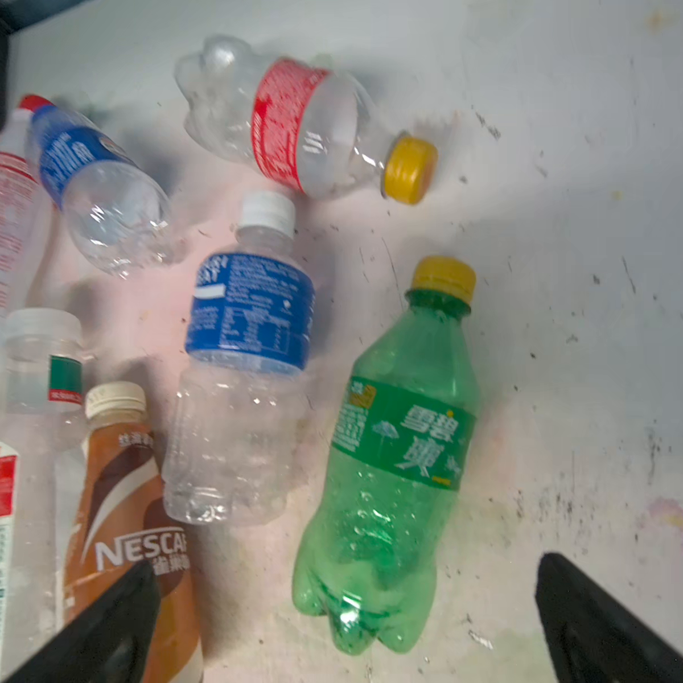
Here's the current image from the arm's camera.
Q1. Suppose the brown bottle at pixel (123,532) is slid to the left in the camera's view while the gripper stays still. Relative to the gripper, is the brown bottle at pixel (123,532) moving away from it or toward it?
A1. Away from it.

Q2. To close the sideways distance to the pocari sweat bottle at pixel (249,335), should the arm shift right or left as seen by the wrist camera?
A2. Left.

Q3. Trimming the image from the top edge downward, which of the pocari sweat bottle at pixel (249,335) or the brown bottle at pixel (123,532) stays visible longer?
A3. The brown bottle.

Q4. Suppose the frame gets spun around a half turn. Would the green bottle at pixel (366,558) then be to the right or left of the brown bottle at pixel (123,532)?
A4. Left.

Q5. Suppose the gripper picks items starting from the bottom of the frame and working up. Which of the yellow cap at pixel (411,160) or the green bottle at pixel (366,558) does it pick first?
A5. The green bottle.

